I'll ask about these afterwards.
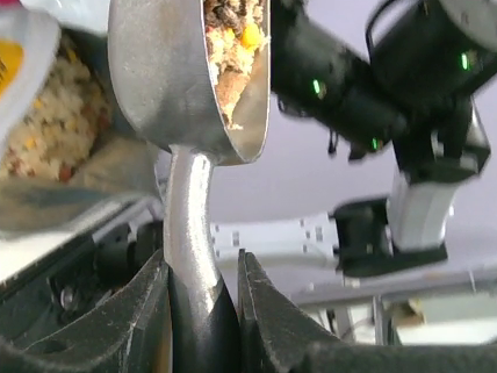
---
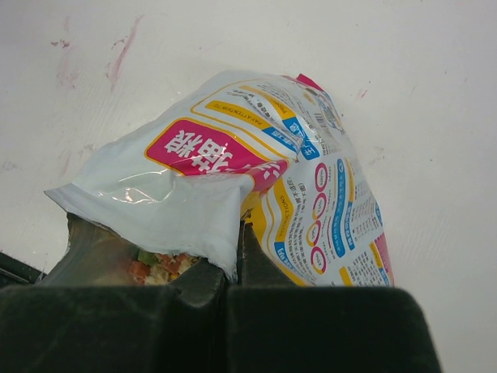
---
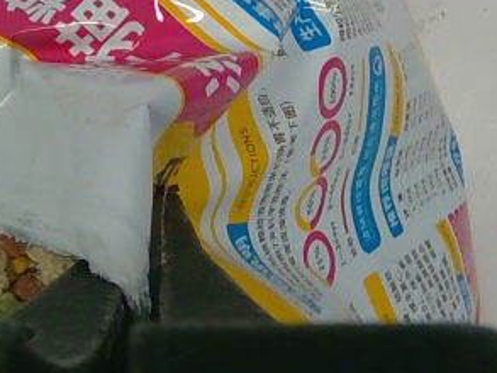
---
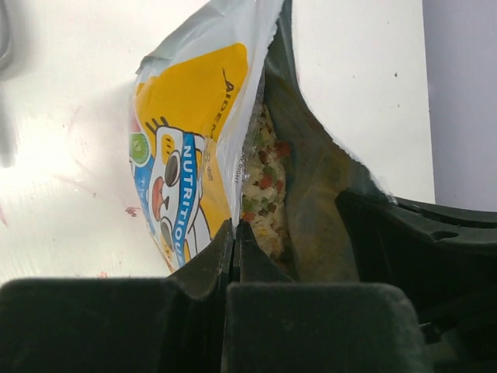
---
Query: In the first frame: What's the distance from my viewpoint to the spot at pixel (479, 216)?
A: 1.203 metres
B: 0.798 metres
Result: B
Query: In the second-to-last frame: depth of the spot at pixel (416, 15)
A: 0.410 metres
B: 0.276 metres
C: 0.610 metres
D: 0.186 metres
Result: A
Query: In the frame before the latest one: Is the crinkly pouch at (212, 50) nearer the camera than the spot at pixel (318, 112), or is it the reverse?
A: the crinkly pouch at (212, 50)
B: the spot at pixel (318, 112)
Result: A
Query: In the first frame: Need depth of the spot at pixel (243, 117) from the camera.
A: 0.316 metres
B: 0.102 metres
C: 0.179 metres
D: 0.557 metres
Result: C
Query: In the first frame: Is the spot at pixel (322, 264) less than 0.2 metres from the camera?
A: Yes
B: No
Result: B
